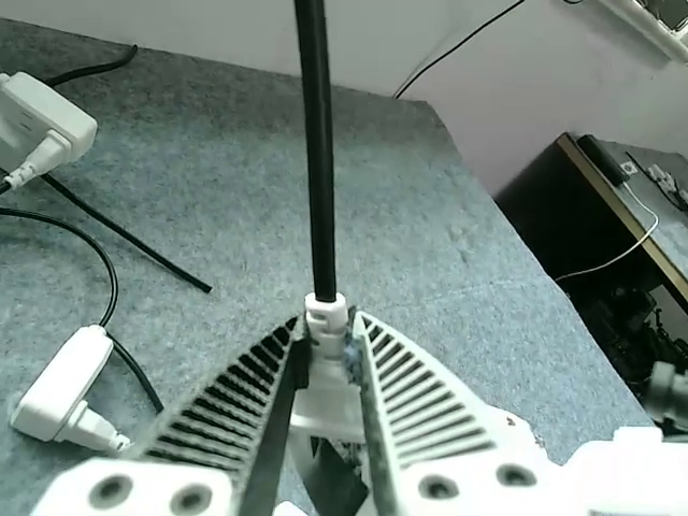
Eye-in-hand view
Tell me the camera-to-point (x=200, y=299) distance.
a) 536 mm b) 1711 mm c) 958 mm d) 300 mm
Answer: d)
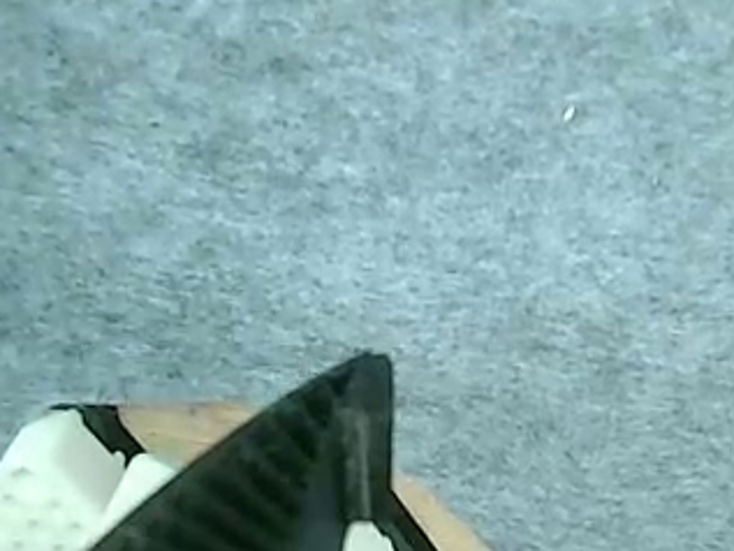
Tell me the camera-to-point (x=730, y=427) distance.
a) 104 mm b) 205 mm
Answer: b)
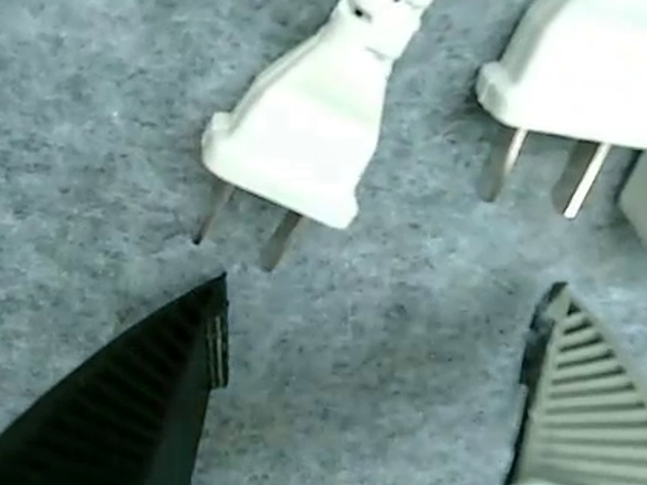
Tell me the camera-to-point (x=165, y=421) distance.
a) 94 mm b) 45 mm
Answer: a)
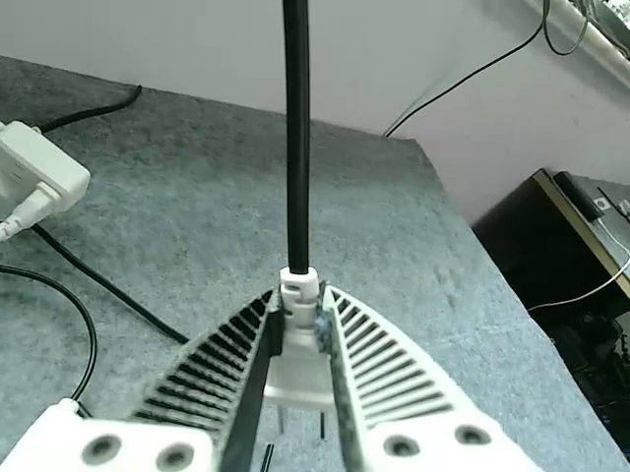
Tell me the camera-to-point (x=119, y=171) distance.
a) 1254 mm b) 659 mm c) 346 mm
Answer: c)
